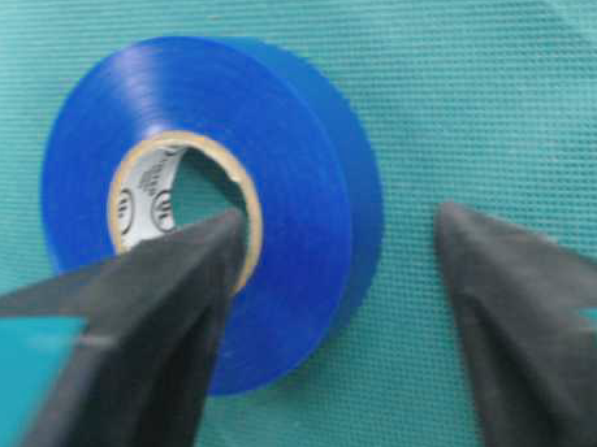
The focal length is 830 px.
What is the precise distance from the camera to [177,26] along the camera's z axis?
0.18 metres

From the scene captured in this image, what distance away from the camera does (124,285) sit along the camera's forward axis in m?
0.12

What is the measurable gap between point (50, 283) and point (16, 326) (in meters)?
0.02

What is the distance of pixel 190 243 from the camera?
0.14 m

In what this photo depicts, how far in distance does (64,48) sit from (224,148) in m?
0.06

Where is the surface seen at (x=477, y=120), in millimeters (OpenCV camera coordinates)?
(34, -19, 155)

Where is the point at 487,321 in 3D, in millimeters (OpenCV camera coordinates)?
(31, 16, 136)

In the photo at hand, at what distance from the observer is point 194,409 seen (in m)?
0.14

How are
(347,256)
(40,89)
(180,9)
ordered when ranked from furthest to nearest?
1. (40,89)
2. (180,9)
3. (347,256)

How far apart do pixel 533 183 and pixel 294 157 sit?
45 mm

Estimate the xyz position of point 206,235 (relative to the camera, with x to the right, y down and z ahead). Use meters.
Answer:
(-0.016, 0.002, 0.143)

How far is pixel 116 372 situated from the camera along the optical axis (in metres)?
0.10

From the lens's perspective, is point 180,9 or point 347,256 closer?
point 347,256

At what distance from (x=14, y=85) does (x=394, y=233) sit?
102 millimetres

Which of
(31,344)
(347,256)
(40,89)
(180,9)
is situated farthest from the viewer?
(40,89)

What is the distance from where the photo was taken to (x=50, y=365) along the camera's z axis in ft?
0.30

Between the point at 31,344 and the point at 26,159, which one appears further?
the point at 26,159

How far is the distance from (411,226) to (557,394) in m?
0.07

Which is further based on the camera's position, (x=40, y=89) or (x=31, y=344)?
(x=40, y=89)

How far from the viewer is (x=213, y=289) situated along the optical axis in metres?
0.14

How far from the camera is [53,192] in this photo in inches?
6.85

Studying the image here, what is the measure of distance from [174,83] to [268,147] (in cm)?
2.2

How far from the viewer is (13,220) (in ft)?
0.69
